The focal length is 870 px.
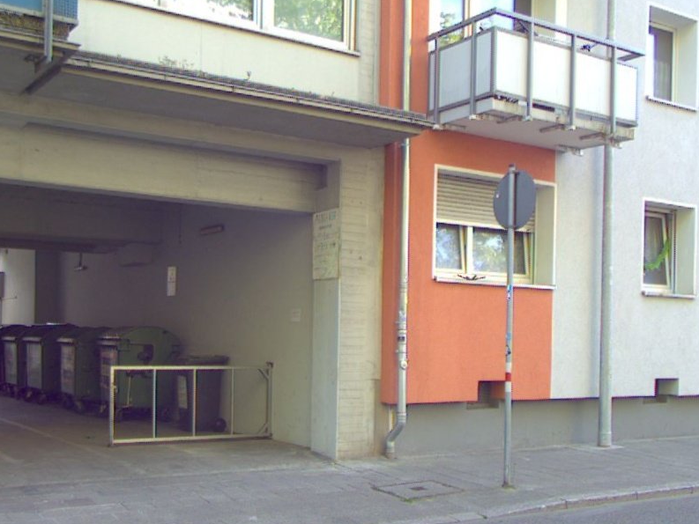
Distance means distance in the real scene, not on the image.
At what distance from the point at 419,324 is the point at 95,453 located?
4.10 m

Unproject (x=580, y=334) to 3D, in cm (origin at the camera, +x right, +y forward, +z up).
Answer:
(314, 1244, -97)

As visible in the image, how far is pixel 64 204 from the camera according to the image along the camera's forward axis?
1339cm

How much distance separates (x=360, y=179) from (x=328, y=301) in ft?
4.75

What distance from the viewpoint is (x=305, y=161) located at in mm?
10676

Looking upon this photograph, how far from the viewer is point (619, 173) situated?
13.1 m

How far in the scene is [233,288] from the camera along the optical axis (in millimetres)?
12301

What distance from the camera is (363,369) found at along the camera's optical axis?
10277 millimetres

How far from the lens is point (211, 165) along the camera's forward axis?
986 centimetres

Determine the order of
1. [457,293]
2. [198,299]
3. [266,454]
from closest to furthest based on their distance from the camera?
[266,454] → [457,293] → [198,299]

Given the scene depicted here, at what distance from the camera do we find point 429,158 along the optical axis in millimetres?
10878

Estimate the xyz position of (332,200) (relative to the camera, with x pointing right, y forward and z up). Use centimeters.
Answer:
(-22, 1023, 68)

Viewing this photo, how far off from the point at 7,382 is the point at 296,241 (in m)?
9.07

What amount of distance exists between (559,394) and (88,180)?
7130 mm

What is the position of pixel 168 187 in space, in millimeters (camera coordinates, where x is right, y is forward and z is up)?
(-1997, 9469, 798)

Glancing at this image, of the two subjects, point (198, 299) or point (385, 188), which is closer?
point (385, 188)

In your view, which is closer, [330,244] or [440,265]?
[330,244]

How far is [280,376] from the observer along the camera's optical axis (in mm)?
11209

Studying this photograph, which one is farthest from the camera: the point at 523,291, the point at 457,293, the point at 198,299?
the point at 198,299

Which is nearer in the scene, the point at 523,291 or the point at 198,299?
the point at 523,291

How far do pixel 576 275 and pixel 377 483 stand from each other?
5.08m

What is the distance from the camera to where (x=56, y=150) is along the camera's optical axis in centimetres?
870

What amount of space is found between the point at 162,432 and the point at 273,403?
5.12 feet
